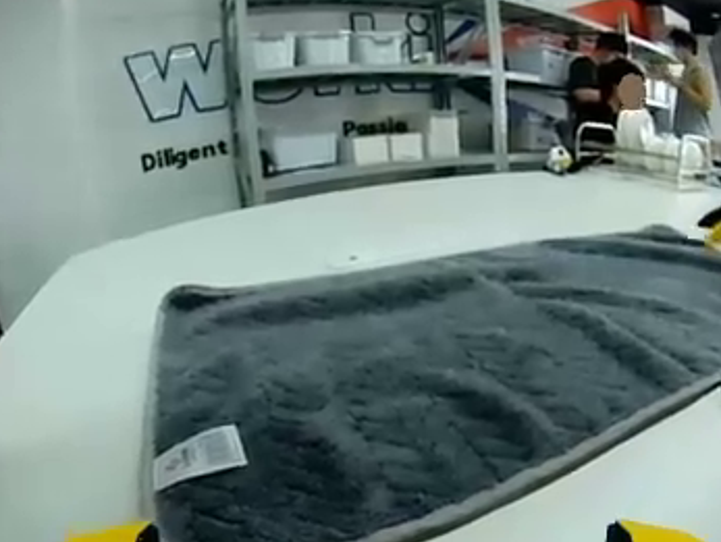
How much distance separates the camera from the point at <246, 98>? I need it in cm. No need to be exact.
195 cm
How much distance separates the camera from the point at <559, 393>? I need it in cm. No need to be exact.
24 cm
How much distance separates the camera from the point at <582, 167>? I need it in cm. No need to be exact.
138 cm
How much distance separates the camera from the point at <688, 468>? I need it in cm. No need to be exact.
16 cm
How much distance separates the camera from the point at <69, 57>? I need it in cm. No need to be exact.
195 cm
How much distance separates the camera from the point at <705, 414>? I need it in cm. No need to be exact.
20 cm
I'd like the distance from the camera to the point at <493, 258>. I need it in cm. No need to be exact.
47 cm
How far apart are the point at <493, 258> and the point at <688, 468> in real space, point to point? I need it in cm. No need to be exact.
33 cm
